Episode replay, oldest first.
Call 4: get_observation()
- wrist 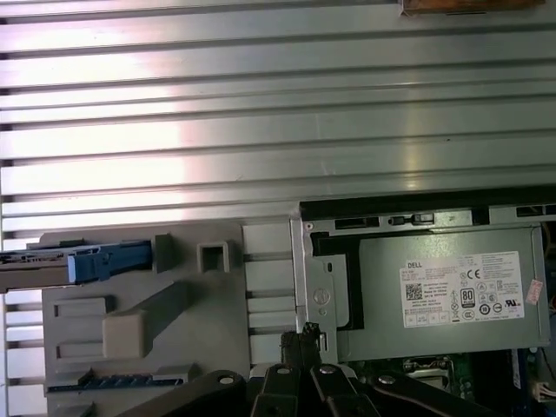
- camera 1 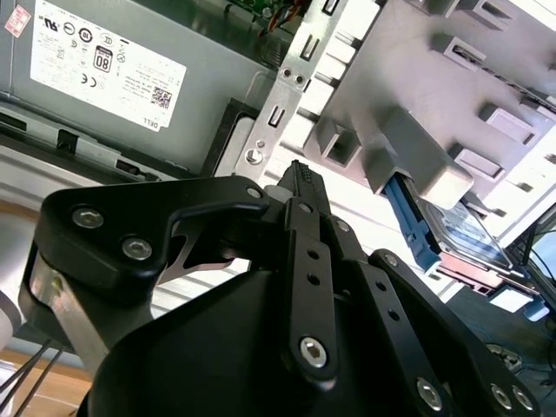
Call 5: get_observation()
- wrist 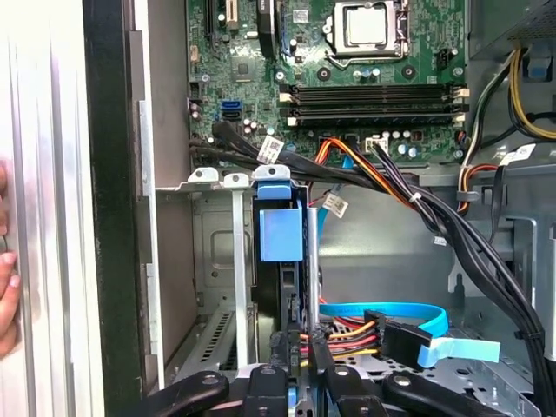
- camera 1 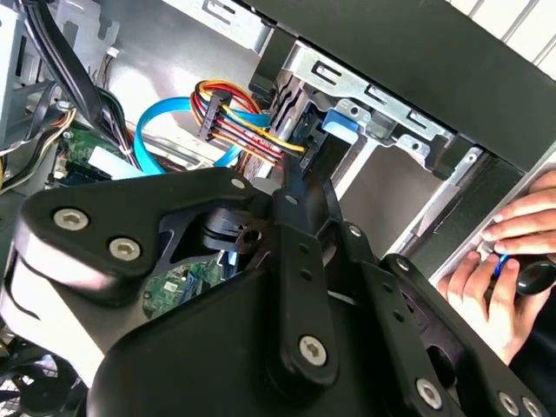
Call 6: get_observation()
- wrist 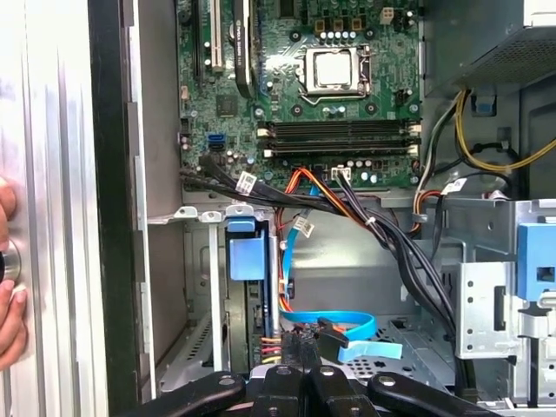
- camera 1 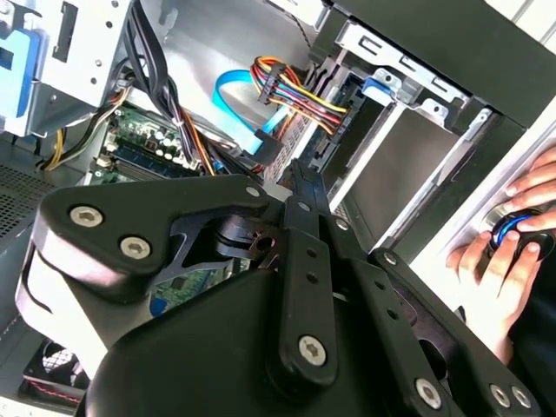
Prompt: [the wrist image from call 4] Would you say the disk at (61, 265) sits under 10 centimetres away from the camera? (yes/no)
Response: no

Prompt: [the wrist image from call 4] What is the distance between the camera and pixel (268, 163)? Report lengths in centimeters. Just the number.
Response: 37.5

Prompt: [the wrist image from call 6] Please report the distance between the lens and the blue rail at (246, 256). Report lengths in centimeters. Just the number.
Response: 21.9

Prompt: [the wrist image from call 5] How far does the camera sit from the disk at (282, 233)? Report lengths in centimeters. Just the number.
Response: 17.2

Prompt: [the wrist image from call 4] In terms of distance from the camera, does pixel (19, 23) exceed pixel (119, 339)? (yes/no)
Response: yes

